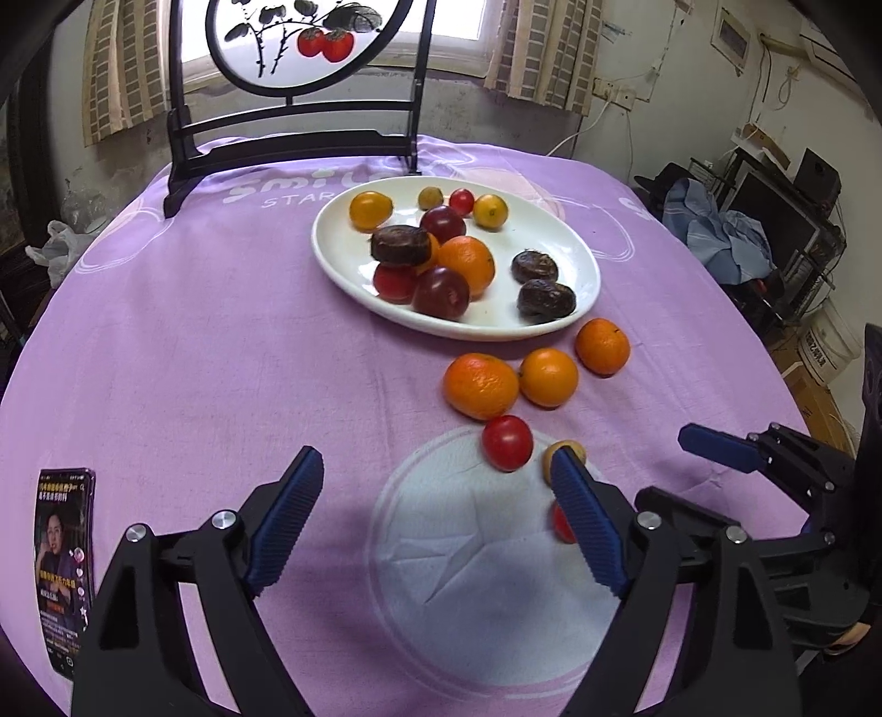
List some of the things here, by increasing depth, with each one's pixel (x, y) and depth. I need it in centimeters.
1. red cherry tomato: [563, 530]; 15.5 cm
2. red cherry tomato: [507, 440]; 17.3 cm
3. dark brown dried mushroom: [406, 245]; 20.6 cm
4. red cherry tomato: [394, 284]; 22.3 cm
5. dark brown dried mushroom: [541, 299]; 22.4 cm
6. white oval plate: [342, 251]; 26.9 cm
7. dark brown dried mushroom: [527, 265]; 27.1 cm
8. black decorative stand: [189, 166]; 33.3 cm
9. red cherry tomato: [462, 201]; 33.5 cm

